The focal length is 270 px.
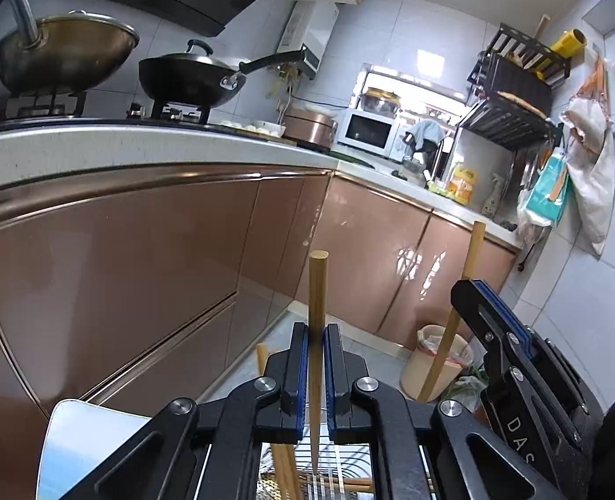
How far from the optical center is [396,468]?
1.69 inches

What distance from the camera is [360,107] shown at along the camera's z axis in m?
1.48

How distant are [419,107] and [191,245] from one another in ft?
5.27

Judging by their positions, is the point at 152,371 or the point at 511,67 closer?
the point at 152,371

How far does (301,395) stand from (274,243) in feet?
2.51

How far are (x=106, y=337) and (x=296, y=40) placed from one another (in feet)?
4.78

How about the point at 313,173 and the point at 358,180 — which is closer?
the point at 313,173

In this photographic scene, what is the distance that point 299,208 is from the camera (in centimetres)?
90.9

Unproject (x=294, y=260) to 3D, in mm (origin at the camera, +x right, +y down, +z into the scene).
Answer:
(-53, 43, 1095)

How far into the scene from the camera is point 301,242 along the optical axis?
3.578 feet

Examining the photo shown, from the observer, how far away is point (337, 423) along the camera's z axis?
0.07 m

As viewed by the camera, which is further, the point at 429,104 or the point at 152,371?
the point at 429,104

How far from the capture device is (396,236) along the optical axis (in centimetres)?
108.0

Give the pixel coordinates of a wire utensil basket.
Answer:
(314, 495)

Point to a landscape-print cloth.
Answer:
[89,444]

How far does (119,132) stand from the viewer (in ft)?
0.74

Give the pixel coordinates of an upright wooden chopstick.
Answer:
(318,289)

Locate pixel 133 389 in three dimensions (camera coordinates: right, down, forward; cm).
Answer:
(-32.8, 25.6, 38.3)

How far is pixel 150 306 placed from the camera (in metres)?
0.40

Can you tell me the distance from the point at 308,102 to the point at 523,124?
1228mm
